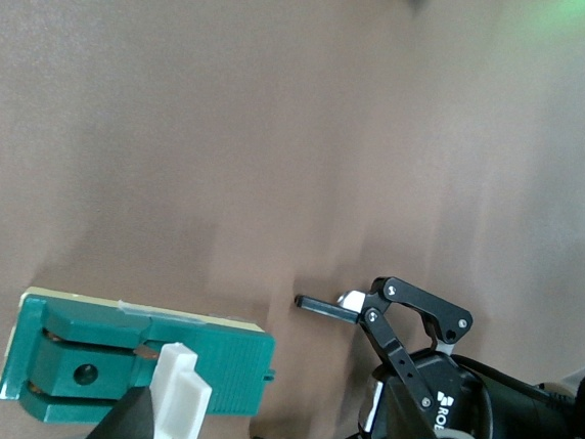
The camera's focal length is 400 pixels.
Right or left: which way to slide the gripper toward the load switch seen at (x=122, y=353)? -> left
